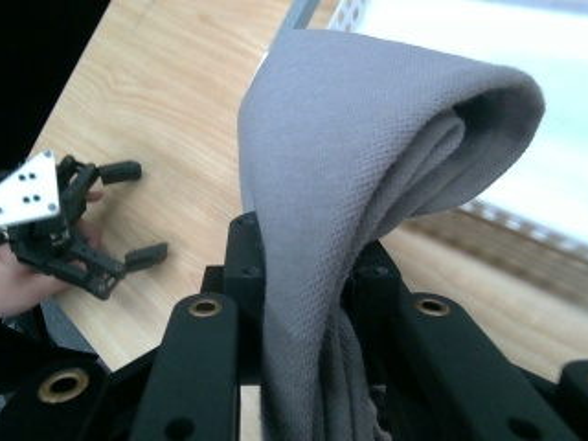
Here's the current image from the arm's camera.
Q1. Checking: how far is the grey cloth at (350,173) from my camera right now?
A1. ~7.2 centimetres

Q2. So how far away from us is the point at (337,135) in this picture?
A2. ~7.9 centimetres

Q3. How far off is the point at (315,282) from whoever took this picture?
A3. ~7.2 centimetres

